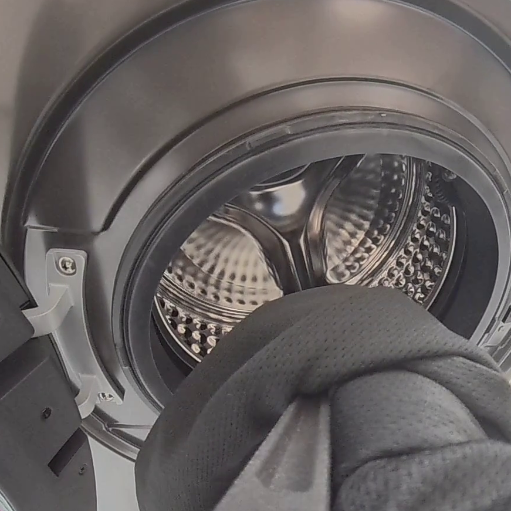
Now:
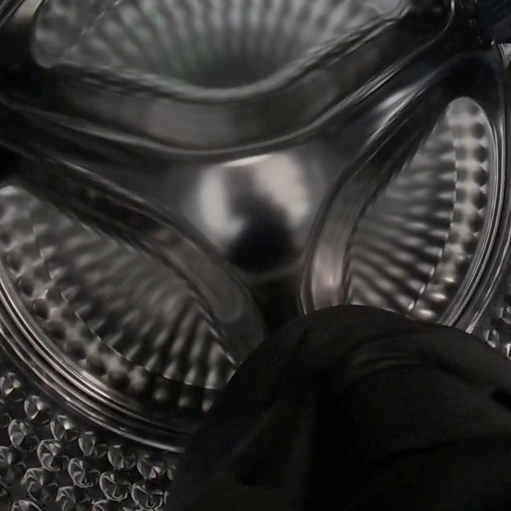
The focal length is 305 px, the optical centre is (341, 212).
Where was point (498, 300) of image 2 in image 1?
[406, 237]
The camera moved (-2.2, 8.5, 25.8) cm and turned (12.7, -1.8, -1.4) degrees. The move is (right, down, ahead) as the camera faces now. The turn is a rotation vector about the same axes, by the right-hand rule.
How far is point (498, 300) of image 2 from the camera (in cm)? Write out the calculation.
Match in image 1: (406, 237)
Lens distortion: too large to triangulate
Depth ≈ 28.6 cm
